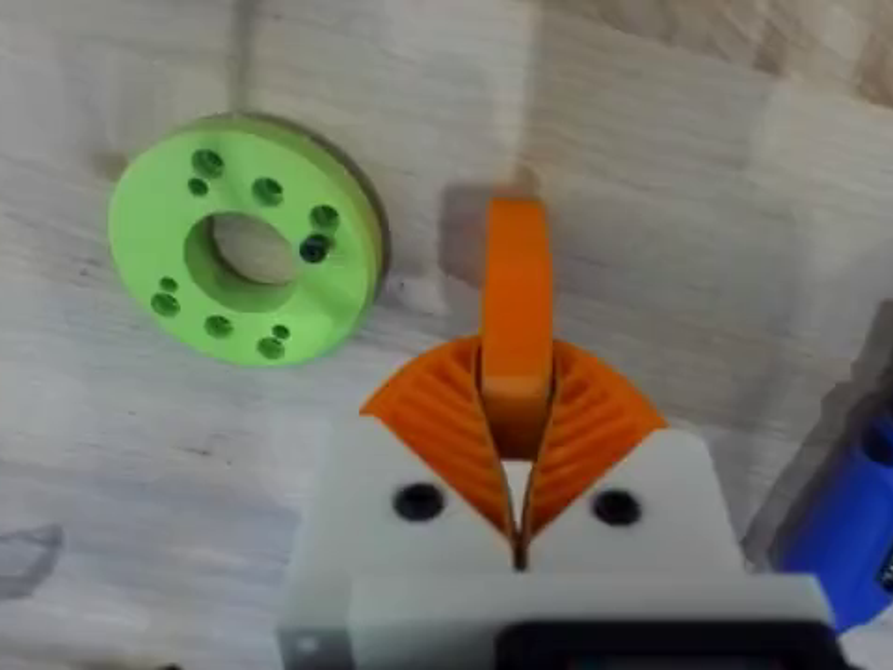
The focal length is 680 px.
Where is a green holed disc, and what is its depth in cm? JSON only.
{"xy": [239, 166], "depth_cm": 21.0}
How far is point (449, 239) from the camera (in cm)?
24.5
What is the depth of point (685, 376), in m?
0.276
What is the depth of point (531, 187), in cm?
23.4
